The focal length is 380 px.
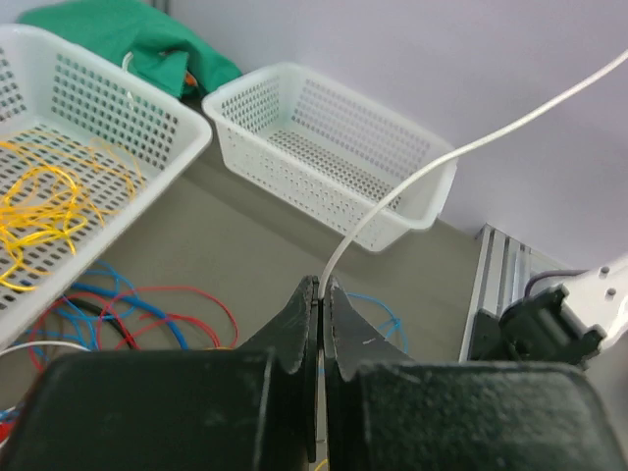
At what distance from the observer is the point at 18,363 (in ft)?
1.095

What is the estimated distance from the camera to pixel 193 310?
419 mm

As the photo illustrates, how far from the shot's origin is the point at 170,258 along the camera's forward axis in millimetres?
454

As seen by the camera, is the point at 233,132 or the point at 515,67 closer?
the point at 233,132

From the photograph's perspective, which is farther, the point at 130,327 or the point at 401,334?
the point at 401,334

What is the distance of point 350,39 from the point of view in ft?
2.049

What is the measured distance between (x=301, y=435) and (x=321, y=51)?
0.687m

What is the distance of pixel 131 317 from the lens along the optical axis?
15.40 inches

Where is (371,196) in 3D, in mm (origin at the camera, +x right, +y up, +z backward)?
(89, 67, -651)

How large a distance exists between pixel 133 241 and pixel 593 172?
0.664m

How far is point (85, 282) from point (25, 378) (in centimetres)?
10.4

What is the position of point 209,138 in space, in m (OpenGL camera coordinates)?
(-0.131, 0.116, -0.457)

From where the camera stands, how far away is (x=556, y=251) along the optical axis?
679 mm

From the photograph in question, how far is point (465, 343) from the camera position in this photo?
50.2cm

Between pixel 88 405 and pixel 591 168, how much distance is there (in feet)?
2.340

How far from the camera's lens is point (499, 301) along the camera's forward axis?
576 mm

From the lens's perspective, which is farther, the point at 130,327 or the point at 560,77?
the point at 560,77

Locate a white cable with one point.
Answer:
(416, 177)
